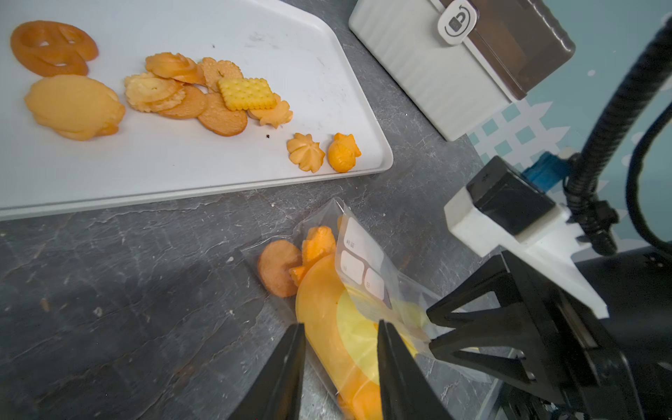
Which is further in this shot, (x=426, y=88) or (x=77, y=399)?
(x=426, y=88)

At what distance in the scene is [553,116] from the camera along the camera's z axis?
0.49 meters

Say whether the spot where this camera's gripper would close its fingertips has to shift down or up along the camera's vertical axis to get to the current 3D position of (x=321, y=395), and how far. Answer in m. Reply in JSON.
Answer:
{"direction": "down", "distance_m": 0.079}

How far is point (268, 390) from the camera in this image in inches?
2.44

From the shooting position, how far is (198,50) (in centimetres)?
23.3

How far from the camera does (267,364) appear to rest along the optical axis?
0.07 meters

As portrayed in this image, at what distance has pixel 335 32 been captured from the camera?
1.389 ft

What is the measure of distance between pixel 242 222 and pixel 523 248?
18.7cm

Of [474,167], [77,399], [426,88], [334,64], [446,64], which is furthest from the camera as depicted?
[474,167]

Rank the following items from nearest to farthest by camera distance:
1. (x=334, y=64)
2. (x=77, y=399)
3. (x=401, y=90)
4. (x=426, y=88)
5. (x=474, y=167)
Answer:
(x=77, y=399) → (x=334, y=64) → (x=426, y=88) → (x=401, y=90) → (x=474, y=167)

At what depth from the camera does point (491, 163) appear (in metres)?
0.12

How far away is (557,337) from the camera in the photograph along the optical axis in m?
0.14

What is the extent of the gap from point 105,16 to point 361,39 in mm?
386

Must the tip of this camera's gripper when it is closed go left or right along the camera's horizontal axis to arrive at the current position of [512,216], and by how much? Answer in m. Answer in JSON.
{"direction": "right", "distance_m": 0.086}

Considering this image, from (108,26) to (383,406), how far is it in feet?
1.02

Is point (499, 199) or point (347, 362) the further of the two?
point (347, 362)

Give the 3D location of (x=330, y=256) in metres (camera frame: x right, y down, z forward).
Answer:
(-0.007, 0.039, 0.188)

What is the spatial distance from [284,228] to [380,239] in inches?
4.49

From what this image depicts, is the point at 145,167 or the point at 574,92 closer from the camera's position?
the point at 145,167

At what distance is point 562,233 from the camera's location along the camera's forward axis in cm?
12.0

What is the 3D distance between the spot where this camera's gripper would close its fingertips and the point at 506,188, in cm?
9.9

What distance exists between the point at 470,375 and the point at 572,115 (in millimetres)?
522

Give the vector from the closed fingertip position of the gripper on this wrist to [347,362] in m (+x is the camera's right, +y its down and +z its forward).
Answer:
(0.006, 0.052, 0.067)

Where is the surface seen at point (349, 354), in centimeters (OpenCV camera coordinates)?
(0.7, 9.7, 16.2)

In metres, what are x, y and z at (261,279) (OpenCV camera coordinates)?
(-0.058, 0.053, 0.177)

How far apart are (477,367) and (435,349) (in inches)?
1.17

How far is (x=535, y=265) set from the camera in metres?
0.12
